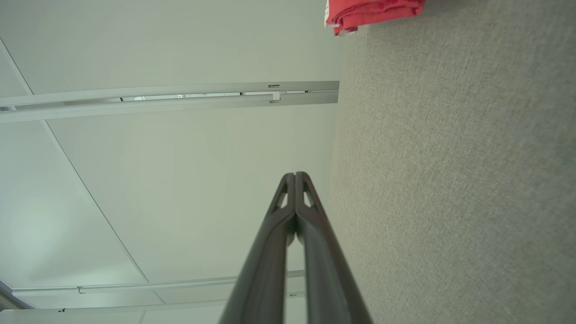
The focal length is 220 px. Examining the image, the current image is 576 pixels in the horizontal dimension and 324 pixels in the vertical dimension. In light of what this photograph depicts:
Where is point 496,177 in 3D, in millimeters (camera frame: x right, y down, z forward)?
(124, 9, 125)

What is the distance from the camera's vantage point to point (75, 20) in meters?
0.538

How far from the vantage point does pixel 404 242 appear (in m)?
0.219

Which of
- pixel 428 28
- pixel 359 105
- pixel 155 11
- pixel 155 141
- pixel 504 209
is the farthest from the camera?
pixel 155 141

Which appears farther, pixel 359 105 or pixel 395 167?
pixel 359 105

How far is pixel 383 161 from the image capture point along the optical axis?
24.8cm

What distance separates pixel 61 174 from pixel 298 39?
87.7 cm

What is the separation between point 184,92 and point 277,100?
27.4 centimetres

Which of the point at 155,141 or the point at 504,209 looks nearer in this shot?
the point at 504,209

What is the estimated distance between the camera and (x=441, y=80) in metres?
0.163

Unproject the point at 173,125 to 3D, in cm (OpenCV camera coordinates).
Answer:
(-35.4, -11.2, 68.7)

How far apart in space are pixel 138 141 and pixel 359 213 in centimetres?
70.5

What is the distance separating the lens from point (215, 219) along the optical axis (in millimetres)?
885

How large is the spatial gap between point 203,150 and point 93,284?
92.8 centimetres

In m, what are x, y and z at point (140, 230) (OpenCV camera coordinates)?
(-0.590, 0.281, 0.880)

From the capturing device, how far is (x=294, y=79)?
65.6 cm

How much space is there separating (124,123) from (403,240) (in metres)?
0.795

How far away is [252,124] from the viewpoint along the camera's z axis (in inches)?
27.96

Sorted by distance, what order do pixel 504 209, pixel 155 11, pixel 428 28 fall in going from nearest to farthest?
pixel 504 209 → pixel 428 28 → pixel 155 11

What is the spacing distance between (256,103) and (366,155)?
466 mm

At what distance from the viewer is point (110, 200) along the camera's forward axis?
79.0 cm

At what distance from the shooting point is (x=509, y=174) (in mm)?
118

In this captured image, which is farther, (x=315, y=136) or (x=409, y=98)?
(x=315, y=136)
